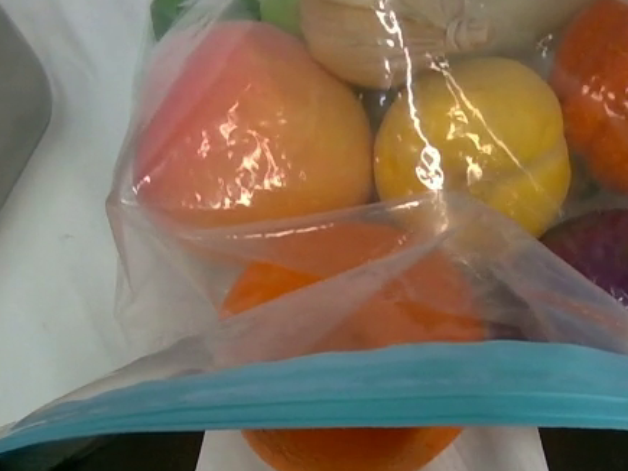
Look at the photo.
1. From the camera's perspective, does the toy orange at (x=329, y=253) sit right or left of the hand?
left
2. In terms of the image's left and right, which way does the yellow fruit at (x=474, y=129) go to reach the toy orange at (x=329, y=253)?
left
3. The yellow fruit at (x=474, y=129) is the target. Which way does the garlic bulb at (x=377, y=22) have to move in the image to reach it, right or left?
right
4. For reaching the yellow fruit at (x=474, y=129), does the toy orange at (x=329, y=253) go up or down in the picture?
up
